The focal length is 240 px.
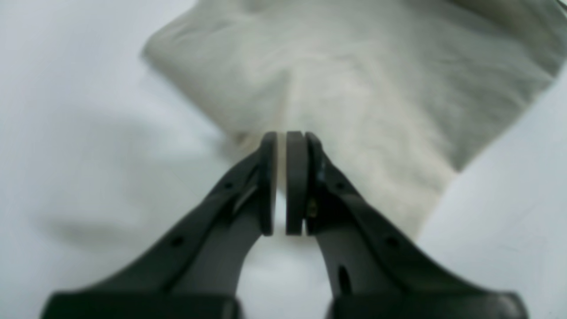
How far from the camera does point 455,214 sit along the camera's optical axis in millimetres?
157

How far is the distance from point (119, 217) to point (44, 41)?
0.444ft

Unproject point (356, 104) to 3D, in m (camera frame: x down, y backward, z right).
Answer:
(-0.038, -0.161, 0.045)

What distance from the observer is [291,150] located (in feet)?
0.326

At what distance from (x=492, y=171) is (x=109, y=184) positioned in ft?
0.849

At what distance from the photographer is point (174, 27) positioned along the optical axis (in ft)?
0.517

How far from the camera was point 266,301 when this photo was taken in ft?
0.533

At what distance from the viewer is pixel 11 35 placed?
168 mm

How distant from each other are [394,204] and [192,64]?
0.162 m

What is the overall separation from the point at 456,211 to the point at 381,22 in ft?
0.442

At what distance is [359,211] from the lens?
0.238ft

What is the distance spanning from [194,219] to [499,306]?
0.069m

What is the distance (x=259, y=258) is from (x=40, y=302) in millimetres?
171

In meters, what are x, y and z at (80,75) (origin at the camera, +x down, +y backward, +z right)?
(-0.060, -0.165, -0.144)

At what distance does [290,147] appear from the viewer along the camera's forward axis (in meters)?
0.101

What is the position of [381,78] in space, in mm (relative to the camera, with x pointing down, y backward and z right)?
(-56, -161, 63)

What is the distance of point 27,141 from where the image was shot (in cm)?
17.2

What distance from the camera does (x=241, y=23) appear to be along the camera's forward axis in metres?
0.157
